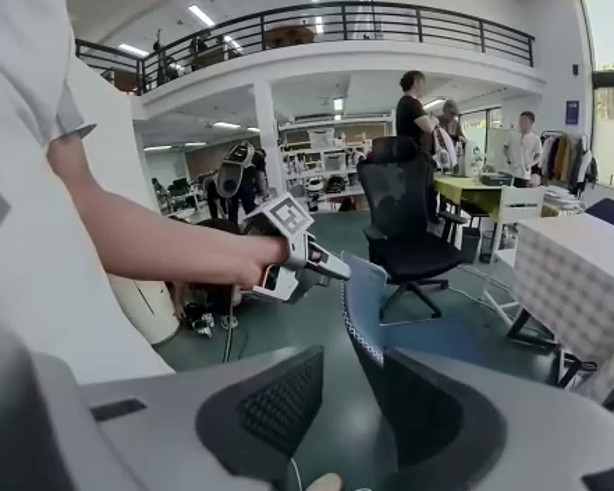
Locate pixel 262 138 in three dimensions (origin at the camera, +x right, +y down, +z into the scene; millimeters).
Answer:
(-770, -1720, 3281)

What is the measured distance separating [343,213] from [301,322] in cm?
257.2

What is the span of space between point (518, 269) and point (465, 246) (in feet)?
3.352

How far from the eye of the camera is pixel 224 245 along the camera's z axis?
0.966 feet

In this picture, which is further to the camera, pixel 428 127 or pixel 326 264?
pixel 428 127

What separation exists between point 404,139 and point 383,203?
0.472 metres

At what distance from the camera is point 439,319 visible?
3.848 ft

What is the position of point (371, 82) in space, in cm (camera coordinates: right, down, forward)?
(107.8, -316.6, 334.5)

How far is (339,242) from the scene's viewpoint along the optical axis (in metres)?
2.613

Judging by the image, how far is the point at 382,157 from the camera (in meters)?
1.281

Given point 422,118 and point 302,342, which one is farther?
point 422,118

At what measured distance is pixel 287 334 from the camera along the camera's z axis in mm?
1396

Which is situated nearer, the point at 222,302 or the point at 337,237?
the point at 222,302

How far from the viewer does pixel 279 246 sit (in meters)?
0.318

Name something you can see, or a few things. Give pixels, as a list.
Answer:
- chair (366, 310)

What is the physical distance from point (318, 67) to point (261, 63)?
2.916ft

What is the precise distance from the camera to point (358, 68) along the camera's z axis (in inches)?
102.68

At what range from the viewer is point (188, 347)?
142.1 cm
